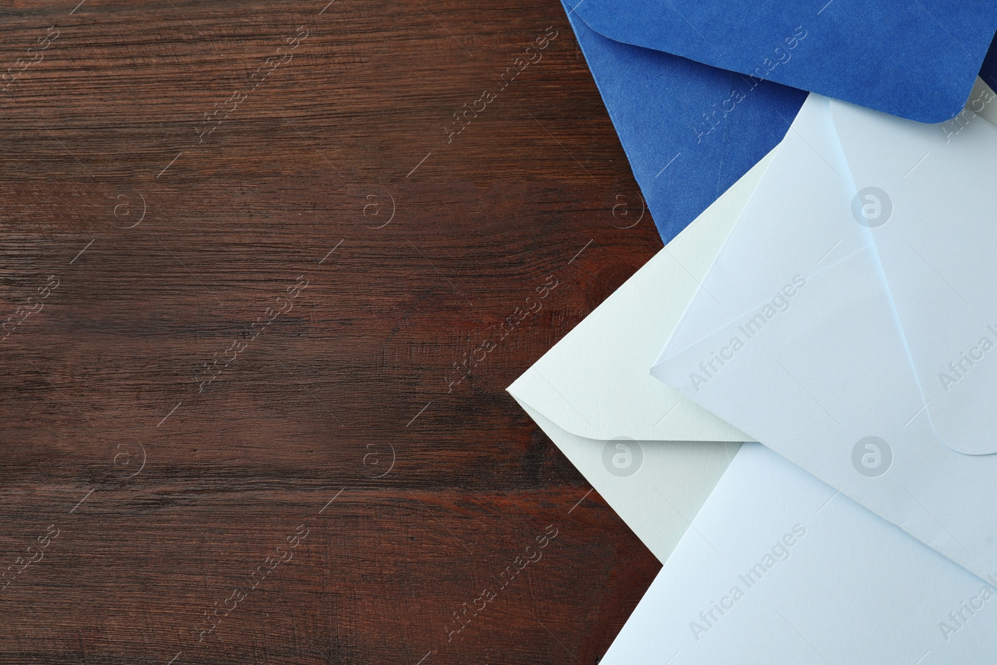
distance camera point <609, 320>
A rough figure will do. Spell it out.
Two hundred fifty-seven millimetres

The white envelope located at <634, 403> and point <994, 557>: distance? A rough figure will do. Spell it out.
One hundred twenty-five millimetres

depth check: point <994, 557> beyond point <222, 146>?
No

